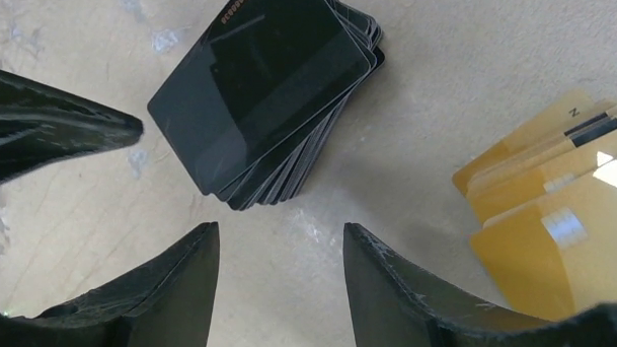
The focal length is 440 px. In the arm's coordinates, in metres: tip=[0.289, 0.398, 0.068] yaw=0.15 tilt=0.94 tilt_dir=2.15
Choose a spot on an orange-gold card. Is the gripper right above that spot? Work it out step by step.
Orange-gold card: at (575, 101)
Where the gripper would land: (340, 220)
Gap right in the image ≈ 0.088 m
Gap up in the image ≈ 0.046 m
Image right, in the arm's axes = (cos(yaw), sin(yaw)) = (cos(0.15), sin(0.15)) = (0.989, 0.149)
Image up, in the arm's axes = (-sin(yaw), cos(yaw)) = (-0.149, 0.989)
Move = gap right × image right + gap up × image up = 0.088 × (0.989, 0.149) + 0.046 × (-0.149, 0.989) = (0.080, 0.059) m
Goal = tip + move = (0.289, 0.398) + (0.080, 0.059) = (0.369, 0.457) m
Distance to move = √(0.080² + 0.059²) = 0.099 m
Lined up (within 0.02 m)? 0.099 ≥ 0.02, so no
